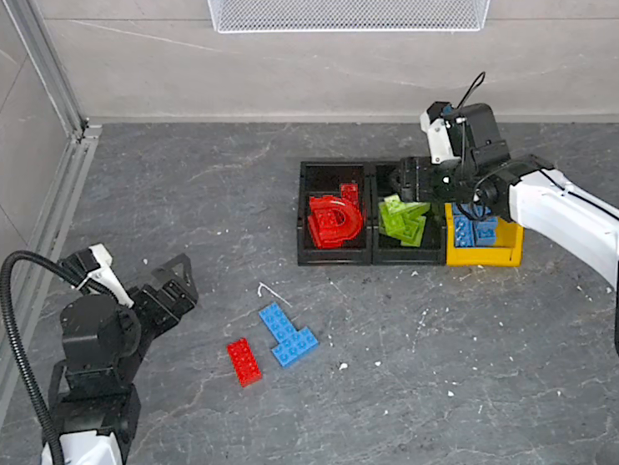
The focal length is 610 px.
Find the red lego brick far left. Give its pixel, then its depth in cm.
(245, 364), 89.4 cm
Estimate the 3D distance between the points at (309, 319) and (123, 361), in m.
0.340
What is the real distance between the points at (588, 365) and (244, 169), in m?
0.676
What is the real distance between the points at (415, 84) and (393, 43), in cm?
10.9
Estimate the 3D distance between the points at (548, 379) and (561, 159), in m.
0.450
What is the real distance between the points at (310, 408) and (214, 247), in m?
0.323
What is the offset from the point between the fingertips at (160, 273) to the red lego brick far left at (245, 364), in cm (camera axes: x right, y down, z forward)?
11.1, 14.2, 4.7
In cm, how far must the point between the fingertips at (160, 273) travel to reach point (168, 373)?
16.9
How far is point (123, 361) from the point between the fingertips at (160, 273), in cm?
17.9
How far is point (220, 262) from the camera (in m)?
1.025
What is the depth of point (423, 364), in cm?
91.5
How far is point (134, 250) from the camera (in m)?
1.042
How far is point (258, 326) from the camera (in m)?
0.948
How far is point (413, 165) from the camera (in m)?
0.877
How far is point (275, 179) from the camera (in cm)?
114.1
